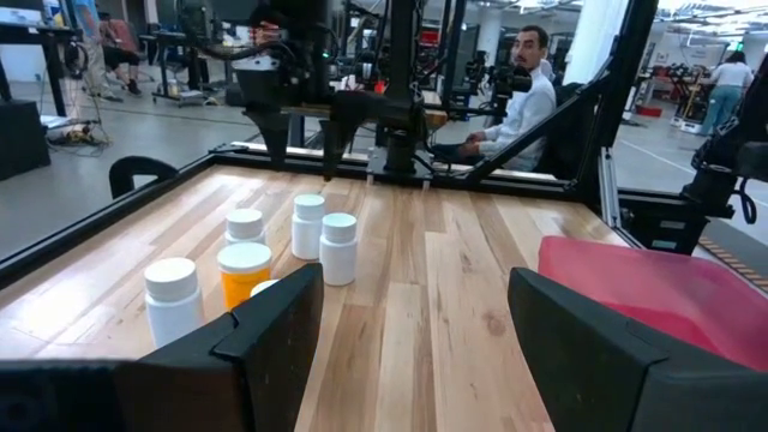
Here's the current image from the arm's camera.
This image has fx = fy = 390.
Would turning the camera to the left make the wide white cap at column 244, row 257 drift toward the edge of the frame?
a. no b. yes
a
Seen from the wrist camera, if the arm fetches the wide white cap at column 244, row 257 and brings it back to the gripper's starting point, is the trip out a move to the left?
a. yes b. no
a
